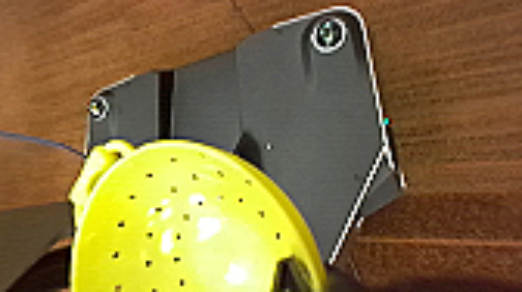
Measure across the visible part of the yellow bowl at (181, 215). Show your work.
Actual size ~ 10.7 cm
Edges: (82, 215), (299, 215)
Size in pixels = 299 - 82 = 217 px
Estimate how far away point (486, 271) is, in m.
0.611
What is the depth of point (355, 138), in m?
0.412
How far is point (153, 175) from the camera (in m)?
0.150
